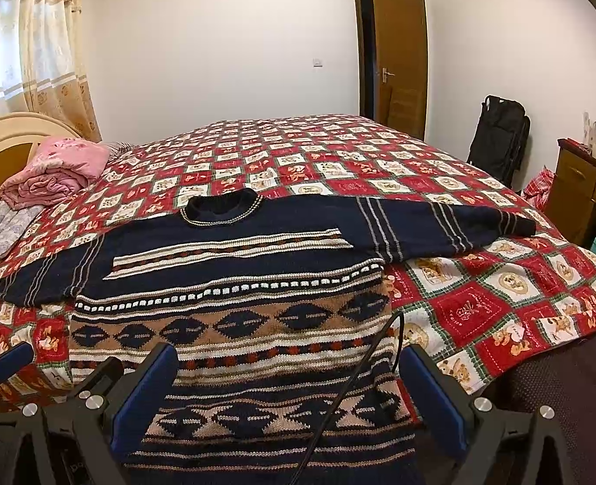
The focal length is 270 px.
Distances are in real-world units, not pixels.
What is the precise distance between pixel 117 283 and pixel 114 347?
11.3 centimetres

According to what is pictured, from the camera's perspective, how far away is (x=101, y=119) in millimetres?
1619

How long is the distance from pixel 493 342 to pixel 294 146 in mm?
839

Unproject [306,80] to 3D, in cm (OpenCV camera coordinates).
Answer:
(9.3, -155.5, 223.2)

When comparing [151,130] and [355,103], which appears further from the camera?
[355,103]

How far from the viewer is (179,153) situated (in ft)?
3.395

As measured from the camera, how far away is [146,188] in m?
0.705

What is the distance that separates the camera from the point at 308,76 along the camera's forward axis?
221.5 cm

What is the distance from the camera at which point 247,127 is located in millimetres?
1409

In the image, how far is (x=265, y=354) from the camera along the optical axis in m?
0.287

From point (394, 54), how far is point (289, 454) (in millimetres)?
2974

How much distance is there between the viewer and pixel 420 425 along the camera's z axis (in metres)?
0.217

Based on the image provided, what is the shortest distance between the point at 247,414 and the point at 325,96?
270.8 cm

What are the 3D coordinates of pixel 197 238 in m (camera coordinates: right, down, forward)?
(-0.170, -0.009, 0.434)

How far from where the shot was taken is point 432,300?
33.6 centimetres

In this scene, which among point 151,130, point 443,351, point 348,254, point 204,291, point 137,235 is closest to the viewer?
point 443,351

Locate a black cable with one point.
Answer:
(337, 399)

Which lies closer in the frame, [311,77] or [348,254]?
[348,254]
